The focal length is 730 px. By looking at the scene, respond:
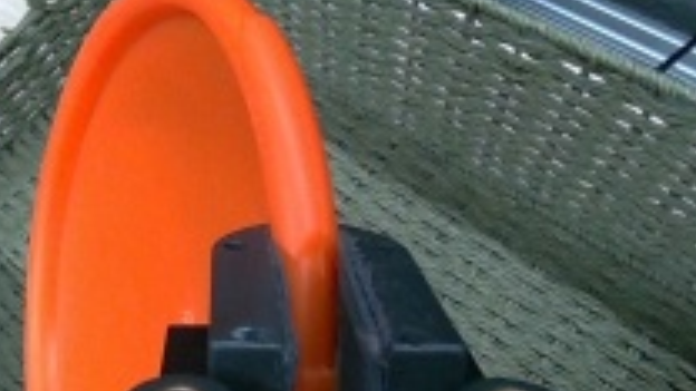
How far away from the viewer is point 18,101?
1.322 ft

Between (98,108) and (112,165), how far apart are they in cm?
1.8

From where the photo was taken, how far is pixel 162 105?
0.190 m

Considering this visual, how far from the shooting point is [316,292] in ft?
0.301

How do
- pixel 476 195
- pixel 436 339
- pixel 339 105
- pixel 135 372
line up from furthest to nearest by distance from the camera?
pixel 339 105, pixel 476 195, pixel 135 372, pixel 436 339

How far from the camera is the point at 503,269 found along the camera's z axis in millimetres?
374

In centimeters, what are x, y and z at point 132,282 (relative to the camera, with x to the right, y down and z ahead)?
(-6.2, 2.5, 20.3)

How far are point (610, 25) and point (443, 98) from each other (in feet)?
3.843

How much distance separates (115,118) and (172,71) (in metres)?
0.033

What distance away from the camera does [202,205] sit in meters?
0.182

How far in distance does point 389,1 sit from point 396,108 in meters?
0.073

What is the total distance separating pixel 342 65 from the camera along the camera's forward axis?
40.1cm

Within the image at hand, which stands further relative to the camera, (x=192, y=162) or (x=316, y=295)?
(x=192, y=162)

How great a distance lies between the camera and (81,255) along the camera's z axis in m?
0.216

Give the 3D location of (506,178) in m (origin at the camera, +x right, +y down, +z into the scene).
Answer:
(0.078, -0.008, 0.387)

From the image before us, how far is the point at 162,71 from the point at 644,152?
0.691ft

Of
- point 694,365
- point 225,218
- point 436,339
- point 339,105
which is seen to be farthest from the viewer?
point 339,105

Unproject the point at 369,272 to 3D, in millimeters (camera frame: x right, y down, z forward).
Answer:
(2, 9, 90)

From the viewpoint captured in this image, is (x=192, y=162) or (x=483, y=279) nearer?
(x=192, y=162)

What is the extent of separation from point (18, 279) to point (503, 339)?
0.255m

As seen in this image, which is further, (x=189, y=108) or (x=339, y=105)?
(x=339, y=105)

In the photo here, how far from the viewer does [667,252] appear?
1.152 ft

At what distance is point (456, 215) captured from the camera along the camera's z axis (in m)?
0.389
